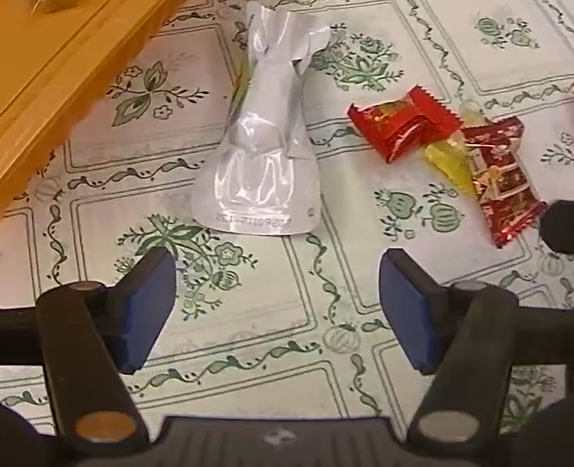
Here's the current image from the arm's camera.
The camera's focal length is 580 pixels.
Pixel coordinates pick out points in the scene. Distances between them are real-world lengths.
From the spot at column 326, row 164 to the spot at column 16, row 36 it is 7 inches.
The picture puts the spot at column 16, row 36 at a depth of 10 inches.
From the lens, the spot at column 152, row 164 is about 10 inches away.
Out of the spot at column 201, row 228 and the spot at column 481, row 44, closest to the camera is the spot at column 201, row 228.
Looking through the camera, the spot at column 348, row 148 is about 10 inches away.
